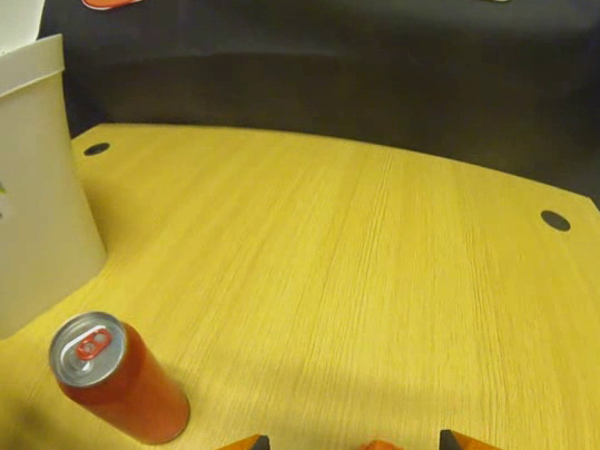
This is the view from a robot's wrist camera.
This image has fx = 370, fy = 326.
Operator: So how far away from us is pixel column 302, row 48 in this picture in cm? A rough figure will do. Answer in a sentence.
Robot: The camera is 52 cm from pixel column 302, row 48.
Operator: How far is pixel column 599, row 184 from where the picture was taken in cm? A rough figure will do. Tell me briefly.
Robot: Depth: 50 cm.
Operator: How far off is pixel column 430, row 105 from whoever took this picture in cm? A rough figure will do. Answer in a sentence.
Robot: It's 53 cm away.
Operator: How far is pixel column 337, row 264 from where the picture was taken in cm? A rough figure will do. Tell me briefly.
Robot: Roughly 36 cm.
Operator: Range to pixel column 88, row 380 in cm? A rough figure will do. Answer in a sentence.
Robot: It's 14 cm away.
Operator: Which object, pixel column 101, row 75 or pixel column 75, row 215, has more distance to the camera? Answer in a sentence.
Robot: Pixel column 101, row 75 is the more distant one.
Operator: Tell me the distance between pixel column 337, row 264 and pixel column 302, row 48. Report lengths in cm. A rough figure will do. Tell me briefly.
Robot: Roughly 41 cm in a straight line.
